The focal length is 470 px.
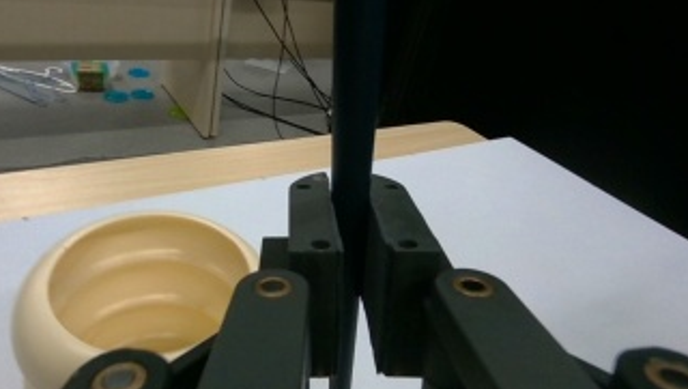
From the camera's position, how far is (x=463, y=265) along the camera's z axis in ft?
1.336

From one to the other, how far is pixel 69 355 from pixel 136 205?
23.8 centimetres

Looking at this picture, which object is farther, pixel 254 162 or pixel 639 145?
pixel 639 145

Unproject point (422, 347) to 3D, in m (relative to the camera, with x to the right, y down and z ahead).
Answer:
(0.014, 0.027, 0.085)

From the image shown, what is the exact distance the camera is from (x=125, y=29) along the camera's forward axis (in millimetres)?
1427

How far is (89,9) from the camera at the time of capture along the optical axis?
52.50 inches

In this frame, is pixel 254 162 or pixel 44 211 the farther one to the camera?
pixel 254 162

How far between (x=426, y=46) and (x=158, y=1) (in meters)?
0.860

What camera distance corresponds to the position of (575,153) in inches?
43.11

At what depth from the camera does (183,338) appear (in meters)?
0.227

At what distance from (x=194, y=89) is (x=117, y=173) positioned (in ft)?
4.880

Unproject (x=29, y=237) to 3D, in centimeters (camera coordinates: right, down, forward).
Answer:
(-22.2, 3.1, 31.1)

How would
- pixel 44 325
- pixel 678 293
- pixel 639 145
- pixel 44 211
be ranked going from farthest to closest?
1. pixel 639 145
2. pixel 678 293
3. pixel 44 211
4. pixel 44 325

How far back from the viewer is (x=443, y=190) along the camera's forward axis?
1.668 feet

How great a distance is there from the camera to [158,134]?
177.8 centimetres

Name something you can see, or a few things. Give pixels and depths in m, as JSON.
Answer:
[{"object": "cream ribbed cup", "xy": [136, 286], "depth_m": 0.226}, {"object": "handle", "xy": [355, 84], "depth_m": 0.082}]

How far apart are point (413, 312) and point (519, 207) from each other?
46.5cm

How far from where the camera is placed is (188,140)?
179.2 centimetres
